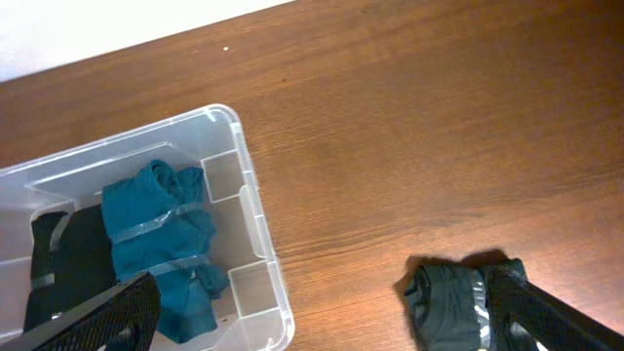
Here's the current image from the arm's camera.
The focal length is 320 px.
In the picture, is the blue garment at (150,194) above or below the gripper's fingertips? above
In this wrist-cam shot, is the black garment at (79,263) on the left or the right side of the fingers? left
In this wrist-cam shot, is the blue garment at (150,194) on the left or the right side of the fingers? left
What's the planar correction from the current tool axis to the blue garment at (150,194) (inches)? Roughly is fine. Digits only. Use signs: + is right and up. (-8, -5)
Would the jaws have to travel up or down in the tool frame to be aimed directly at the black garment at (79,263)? down
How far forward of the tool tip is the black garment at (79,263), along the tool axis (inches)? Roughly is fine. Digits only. 10
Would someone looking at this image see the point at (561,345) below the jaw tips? yes
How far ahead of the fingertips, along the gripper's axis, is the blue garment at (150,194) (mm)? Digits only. 282
